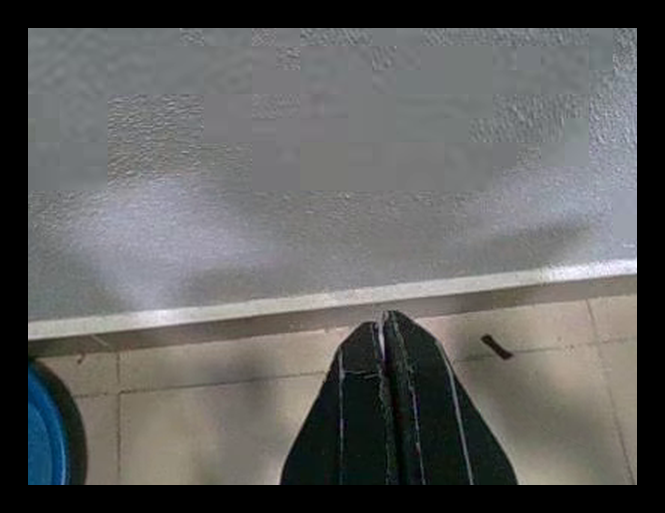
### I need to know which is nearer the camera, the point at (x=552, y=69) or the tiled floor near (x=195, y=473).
The point at (x=552, y=69)

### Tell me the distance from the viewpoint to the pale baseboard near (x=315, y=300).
About 64.9cm

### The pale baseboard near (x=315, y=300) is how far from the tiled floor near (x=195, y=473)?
About 26.1cm

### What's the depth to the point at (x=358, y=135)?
About 34.8cm

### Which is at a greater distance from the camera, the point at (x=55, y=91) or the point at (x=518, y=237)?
The point at (x=518, y=237)

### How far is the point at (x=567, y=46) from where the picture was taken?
About 29.2cm

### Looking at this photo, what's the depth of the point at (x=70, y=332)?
About 64.8cm

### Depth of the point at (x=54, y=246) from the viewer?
About 45.2cm

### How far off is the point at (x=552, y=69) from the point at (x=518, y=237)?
About 26.5cm

